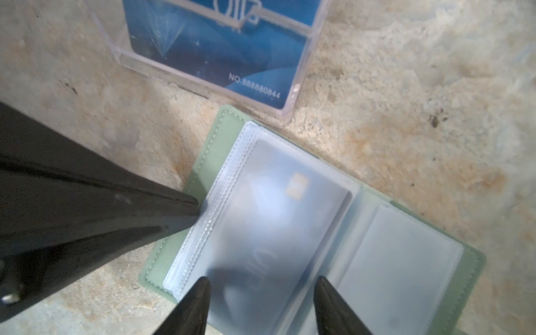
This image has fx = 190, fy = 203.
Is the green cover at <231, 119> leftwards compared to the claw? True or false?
true
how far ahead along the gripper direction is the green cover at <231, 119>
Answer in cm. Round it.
About 4cm, forward only.
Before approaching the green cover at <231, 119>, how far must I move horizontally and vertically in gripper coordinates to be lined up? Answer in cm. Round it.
It's 1cm left and 7cm up.
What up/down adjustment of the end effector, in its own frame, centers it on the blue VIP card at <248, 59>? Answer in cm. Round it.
Shift 9cm up.
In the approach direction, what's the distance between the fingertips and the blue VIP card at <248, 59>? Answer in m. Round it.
The blue VIP card at <248, 59>: 0.04m.
